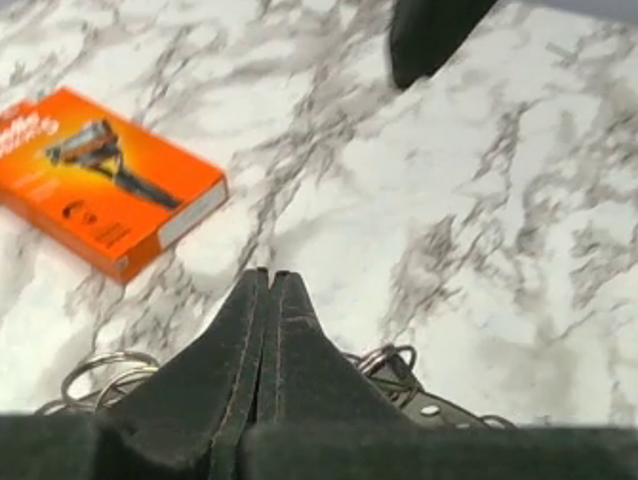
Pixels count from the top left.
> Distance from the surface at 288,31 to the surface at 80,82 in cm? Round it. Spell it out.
nineteen centimetres
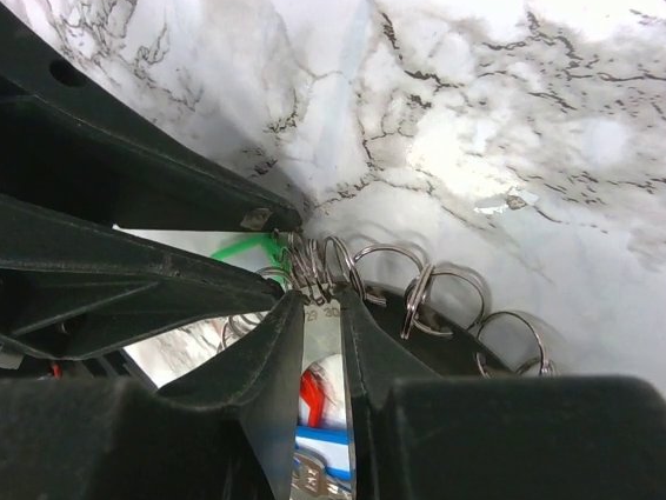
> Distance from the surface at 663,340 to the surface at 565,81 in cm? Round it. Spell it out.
six centimetres
